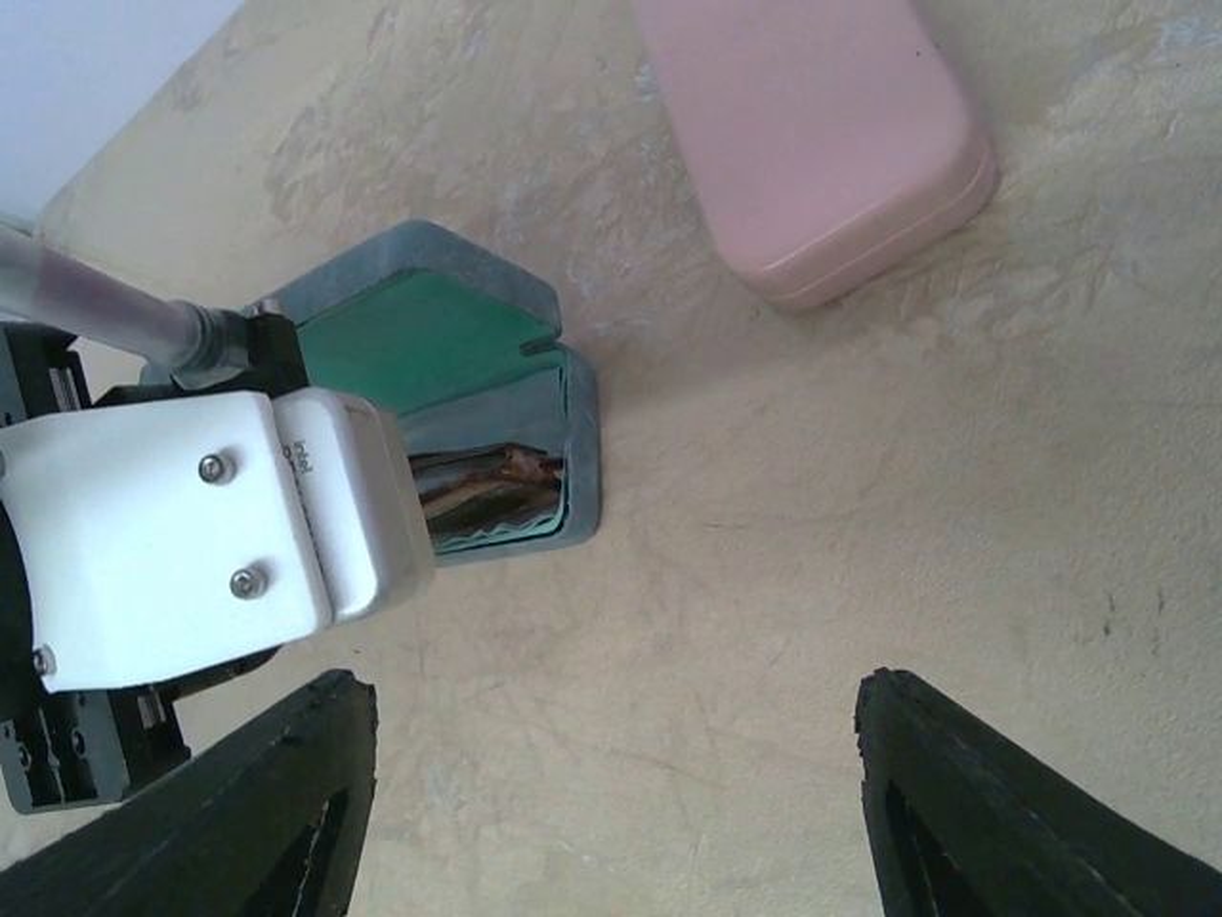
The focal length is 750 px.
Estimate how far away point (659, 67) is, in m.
0.229
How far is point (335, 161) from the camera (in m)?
0.401
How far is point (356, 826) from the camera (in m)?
0.087
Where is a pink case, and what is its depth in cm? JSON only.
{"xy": [837, 151], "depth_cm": 18.5}
